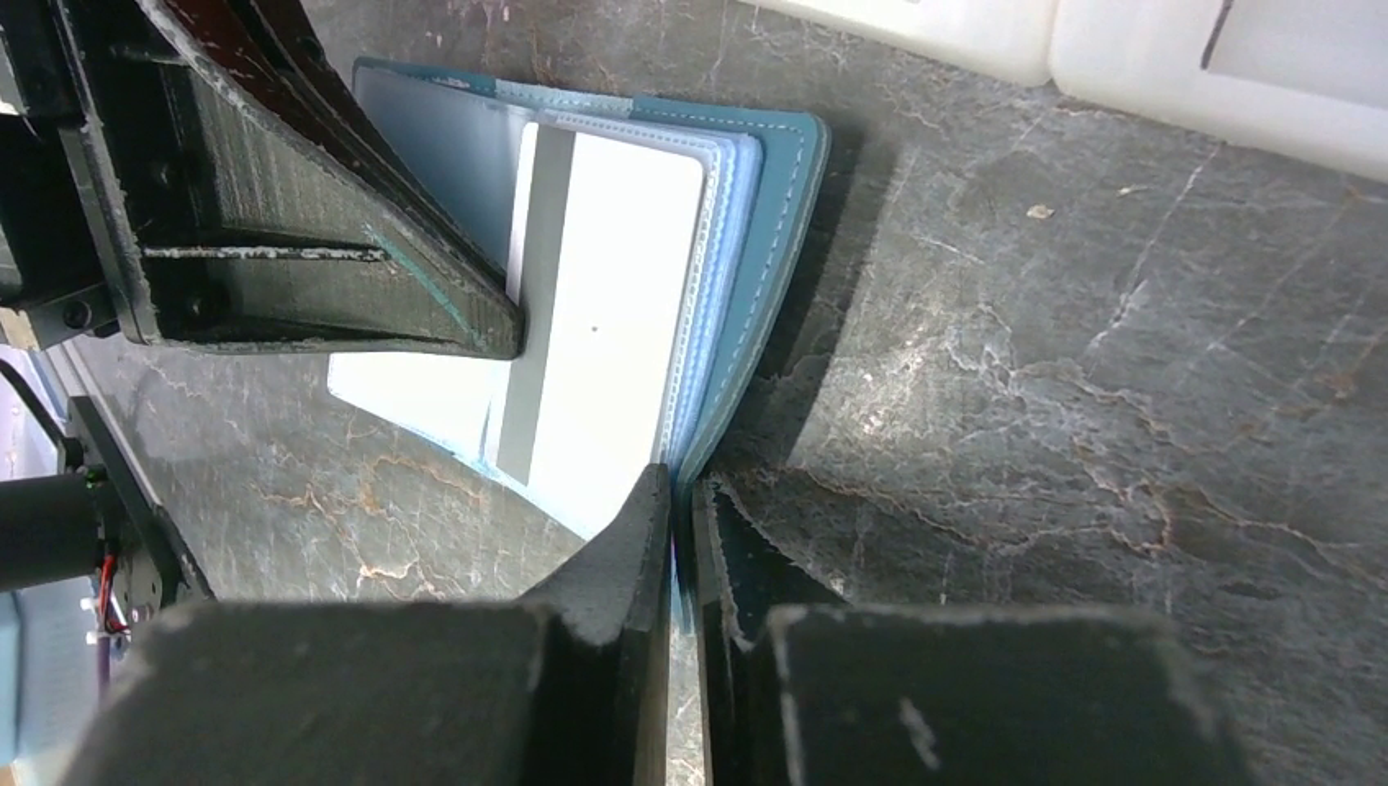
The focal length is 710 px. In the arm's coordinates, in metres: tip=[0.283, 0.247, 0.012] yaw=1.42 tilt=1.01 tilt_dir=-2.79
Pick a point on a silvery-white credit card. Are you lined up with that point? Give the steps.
Silvery-white credit card: pixel (609, 195)
Where the gripper would land if lowered vertically: (702, 470)
Gap right in the image ≈ -0.015 m
Gap up in the image ≈ 0.058 m
Image right, in the arm's axes = (cos(yaw), sin(yaw)) = (cos(1.42), sin(1.42)) = (0.150, 0.989)
Image up, in the arm's axes = (-sin(yaw), cos(yaw)) = (-0.989, 0.150)
Move = gap right × image right + gap up × image up = -0.015 × (0.150, 0.989) + 0.058 × (-0.989, 0.150) = (-0.060, -0.006) m
Target = tip + move = (0.283, 0.247) + (-0.060, -0.006) = (0.223, 0.241) m
Distance to move = √((-0.060)² + (-0.006)²) = 0.060 m
Lined up (within 0.02 m)? 0.060 ≥ 0.02, so no
